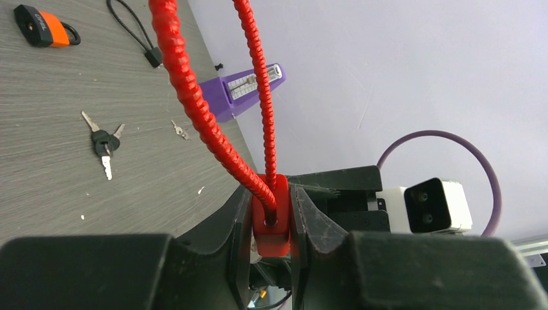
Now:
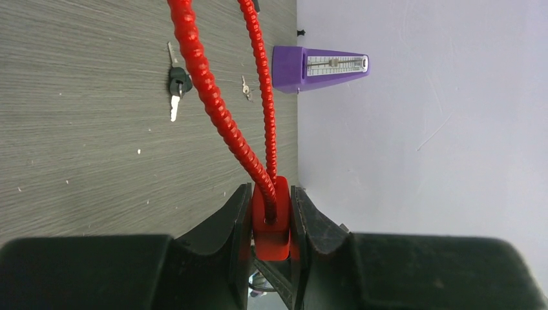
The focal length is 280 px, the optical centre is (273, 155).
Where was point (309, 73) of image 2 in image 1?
[234, 96]
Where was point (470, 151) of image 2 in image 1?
[401, 110]
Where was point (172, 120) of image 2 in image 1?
[109, 179]
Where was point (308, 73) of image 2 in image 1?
[234, 97]
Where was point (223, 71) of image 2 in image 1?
[149, 121]
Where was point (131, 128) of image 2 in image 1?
[67, 198]
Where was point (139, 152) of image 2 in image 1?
[83, 217]
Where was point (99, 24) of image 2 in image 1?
[0, 115]
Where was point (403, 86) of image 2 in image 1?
[323, 78]
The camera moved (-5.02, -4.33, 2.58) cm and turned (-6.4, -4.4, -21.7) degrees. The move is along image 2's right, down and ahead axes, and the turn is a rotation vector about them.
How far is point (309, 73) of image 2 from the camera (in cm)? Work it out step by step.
Same point in image 1: (234, 96)
Lens distortion: small
With the camera's turn undone = (234, 96) rotated by (6.4, 4.4, 21.7) degrees = (285, 57)
Shift in x = 285 - 309 = -24 px
Pixels from centre = 285 - 273 = 12 px
Depth = (focal length · move right - pixels from centre · move ahead) / shift = (280 · (-5.02) - 12 · 2.58) / (-24) = (-1405.6 - 30.96) / (-24) = -1436.56 / (-24) = 59.9 cm
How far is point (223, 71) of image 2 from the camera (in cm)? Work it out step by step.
Same point in image 1: (149, 121)
Lens distortion: small
With the camera's turn undone = (149, 121) rotated by (6.4, 4.4, 21.7) degrees = (197, 51)
Shift in x = 197 - 223 = -26 px
Pixels from centre = 197 - 273 = -76 px
Depth = (focal length · move right - pixels from centre · move ahead) / shift = (280 · (-5.02) - (-76) · 2.58) / (-26) = (-1405.6 - (-196.08)) / (-26) = -1209.52 / (-26) = 46.5 cm
